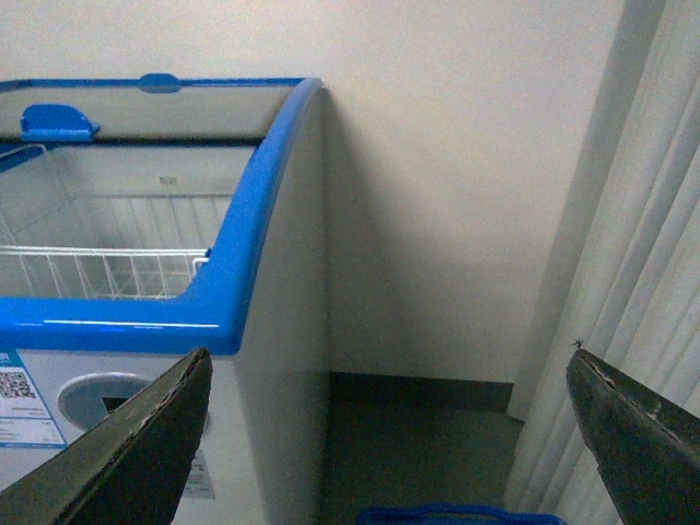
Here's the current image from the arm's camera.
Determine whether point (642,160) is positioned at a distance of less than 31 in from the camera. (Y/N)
Y.
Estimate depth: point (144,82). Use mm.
About 772 mm.
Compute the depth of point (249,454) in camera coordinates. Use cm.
About 34.9 cm.
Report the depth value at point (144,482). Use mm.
About 74 mm.
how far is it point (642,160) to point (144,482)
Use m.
About 0.630 m.
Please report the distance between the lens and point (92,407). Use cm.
About 33.1 cm.
